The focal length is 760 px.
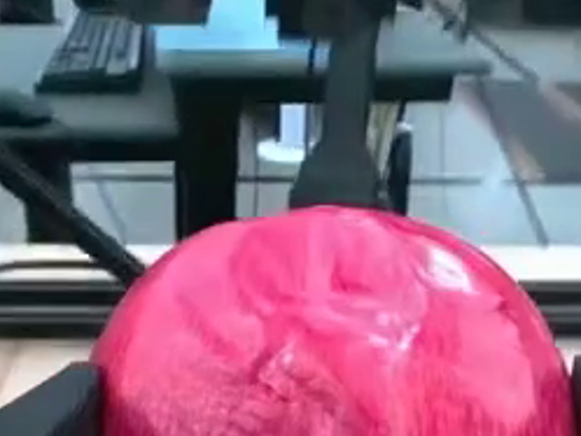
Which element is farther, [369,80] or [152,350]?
[369,80]

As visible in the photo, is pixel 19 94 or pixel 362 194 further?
pixel 19 94

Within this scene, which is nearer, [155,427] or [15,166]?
[155,427]

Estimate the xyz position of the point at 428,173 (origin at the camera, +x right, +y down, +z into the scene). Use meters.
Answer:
(0.574, -0.181, 3.248)

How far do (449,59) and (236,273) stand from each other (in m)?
0.929

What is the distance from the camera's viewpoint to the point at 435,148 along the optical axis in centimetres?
348.8

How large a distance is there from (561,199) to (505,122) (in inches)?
33.56

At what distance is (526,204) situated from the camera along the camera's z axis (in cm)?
302.6

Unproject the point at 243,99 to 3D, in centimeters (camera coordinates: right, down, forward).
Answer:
(-6.4, -15.9, 103.3)

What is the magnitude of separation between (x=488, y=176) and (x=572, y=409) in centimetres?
325.3

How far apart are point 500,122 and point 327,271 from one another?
3.876m

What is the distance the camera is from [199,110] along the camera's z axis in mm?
1042

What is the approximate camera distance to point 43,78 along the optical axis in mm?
1112

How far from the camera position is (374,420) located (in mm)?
87

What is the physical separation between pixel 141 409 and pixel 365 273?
0.034 m

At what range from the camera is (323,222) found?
10.8 centimetres

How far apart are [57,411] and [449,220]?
286.2 cm

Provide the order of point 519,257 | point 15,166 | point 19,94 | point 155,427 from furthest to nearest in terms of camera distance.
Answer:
point 19,94, point 519,257, point 15,166, point 155,427

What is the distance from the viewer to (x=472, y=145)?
353.5 cm

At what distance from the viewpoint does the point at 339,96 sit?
63.3 centimetres

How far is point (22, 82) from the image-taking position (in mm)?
1107

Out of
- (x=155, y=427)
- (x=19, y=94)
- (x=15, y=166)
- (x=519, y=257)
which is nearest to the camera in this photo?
(x=155, y=427)

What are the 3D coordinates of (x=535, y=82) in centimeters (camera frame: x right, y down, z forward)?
(138.1, -75.8, 443.4)
